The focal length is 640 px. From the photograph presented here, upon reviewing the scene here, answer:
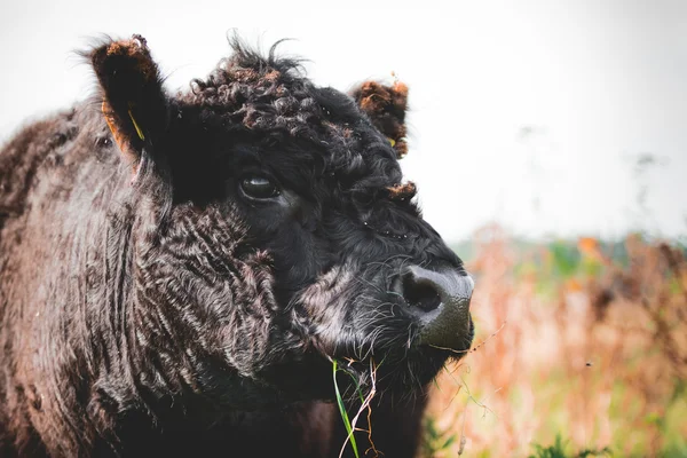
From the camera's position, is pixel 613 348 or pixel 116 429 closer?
pixel 116 429

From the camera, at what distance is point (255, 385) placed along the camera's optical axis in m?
3.11

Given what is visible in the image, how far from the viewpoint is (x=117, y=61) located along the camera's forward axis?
289 centimetres

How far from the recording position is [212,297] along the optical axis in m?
3.07

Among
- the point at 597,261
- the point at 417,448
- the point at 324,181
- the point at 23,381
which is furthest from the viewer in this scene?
the point at 597,261

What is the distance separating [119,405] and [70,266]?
0.87 m

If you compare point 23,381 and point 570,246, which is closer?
point 23,381

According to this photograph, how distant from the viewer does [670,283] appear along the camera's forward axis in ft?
17.6

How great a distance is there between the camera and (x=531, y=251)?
294 inches

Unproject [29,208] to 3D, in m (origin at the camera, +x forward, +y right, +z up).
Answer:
(4.38, -2.16, 0.14)

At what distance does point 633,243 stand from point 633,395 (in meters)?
1.47

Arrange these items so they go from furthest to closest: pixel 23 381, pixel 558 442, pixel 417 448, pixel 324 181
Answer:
1. pixel 417 448
2. pixel 558 442
3. pixel 23 381
4. pixel 324 181

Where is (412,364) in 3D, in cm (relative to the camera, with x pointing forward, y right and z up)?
(269, 29, -57)

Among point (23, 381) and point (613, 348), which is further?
point (613, 348)

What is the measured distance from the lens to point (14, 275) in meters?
4.21

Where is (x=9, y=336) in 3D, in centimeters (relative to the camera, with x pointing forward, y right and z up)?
(407, -213, -68)

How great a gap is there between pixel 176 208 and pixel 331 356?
3.69 feet

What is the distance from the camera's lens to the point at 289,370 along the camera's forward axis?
9.62 ft

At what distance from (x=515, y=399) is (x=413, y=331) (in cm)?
502

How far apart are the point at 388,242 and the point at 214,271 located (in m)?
0.88

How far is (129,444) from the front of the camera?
3.48m

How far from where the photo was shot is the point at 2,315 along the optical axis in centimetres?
417

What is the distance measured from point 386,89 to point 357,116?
117 centimetres
